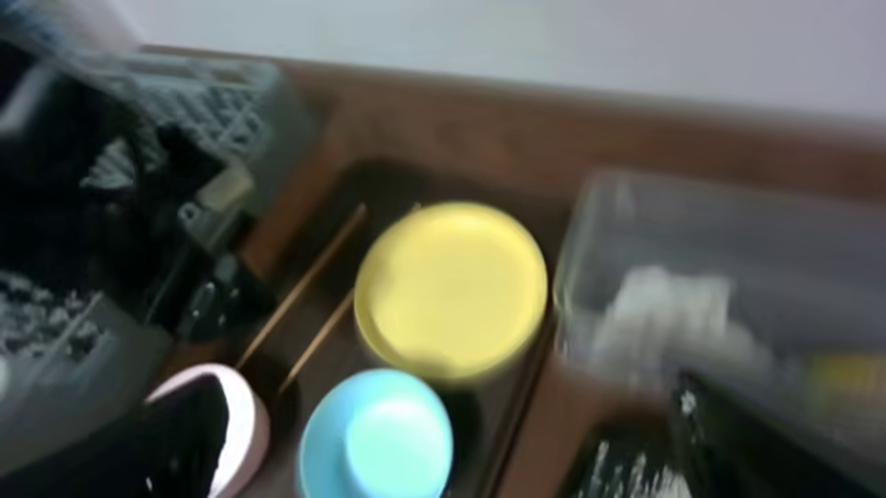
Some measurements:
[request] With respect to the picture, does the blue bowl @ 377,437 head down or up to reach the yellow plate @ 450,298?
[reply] up
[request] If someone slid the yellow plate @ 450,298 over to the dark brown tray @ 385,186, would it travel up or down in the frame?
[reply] up
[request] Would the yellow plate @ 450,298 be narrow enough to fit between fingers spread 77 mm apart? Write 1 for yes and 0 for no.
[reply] 0
